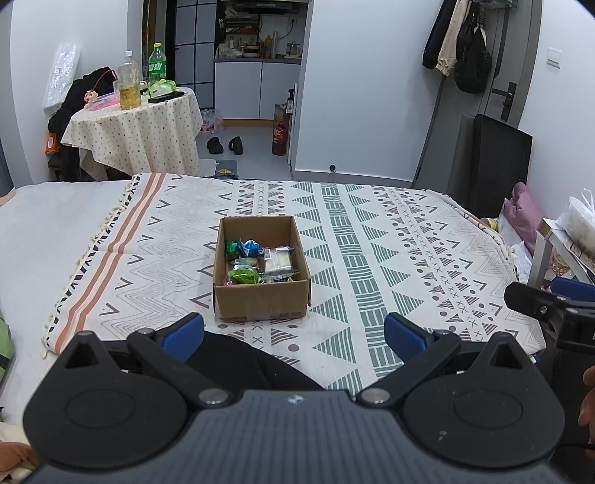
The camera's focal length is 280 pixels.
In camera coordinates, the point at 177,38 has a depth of 237 centimeters.
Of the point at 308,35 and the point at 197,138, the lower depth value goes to the point at 308,35.
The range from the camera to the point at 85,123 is 73 centimeters.
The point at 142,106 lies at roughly 80 centimeters from the camera.
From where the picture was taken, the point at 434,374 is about 7 centimeters away.
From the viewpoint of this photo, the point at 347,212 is 80 centimeters away.
